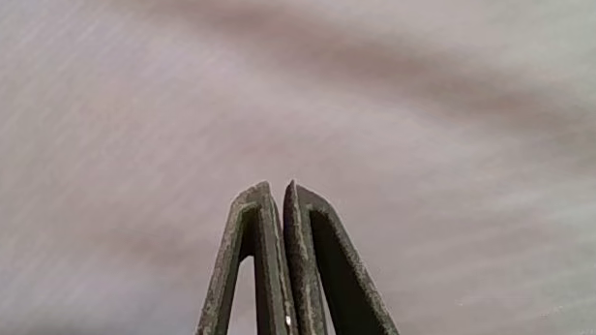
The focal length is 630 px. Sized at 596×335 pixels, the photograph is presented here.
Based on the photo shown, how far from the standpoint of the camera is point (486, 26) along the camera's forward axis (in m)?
0.180

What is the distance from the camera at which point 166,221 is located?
0.149m

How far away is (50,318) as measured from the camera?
136mm

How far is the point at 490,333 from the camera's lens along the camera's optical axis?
15.7cm

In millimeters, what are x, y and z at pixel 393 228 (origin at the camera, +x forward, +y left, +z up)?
(160, -23, -16)

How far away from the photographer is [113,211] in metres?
0.147

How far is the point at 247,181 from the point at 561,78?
91 mm

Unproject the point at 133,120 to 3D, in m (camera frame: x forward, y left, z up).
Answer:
(0.154, 0.042, 0.012)

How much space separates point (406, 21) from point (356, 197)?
5.1 centimetres

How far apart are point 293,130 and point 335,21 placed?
0.033m

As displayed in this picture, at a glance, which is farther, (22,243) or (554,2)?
(554,2)

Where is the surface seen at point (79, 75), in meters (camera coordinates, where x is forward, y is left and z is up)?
(0.155, 0.055, 0.023)

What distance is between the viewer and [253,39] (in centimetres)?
16.7

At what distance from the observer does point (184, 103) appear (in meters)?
0.159

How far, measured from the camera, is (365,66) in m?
0.171

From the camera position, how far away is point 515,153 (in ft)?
0.562

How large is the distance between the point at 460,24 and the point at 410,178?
46 mm

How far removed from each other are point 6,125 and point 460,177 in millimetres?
115

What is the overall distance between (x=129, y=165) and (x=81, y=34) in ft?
0.122
